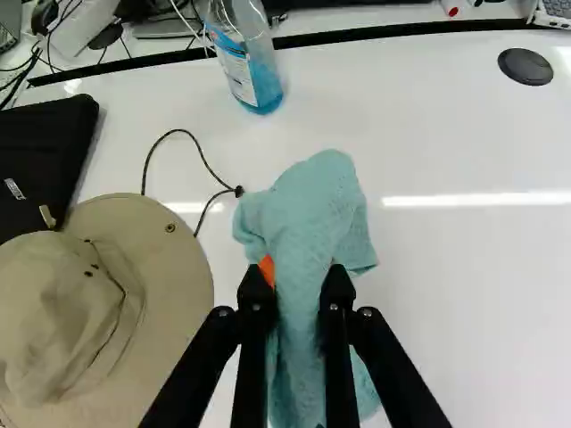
- What's the front-to-back distance from the green towel at (314, 201) to point (453, 259), relative to the camera (inches)? Digits only.
= 5.3
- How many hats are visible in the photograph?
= There is one hat visible.
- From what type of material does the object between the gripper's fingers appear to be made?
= It appears to be made of soft fabric.
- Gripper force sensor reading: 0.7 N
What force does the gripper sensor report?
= The gripper sensor reports a force of 0.7 N.
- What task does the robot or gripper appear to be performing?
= Picking up or wiping with a cloth.
- What's the range from the camera to point (124, 39) (inches)? Digits only.
= 17.8
- In this picture, how far from the camera is the tan hat at (67, 308) (inches)? Digits only.
= 7.6
- Is point (329, 83) at less than 20 inches from the camera? (yes/no)
= Yes.
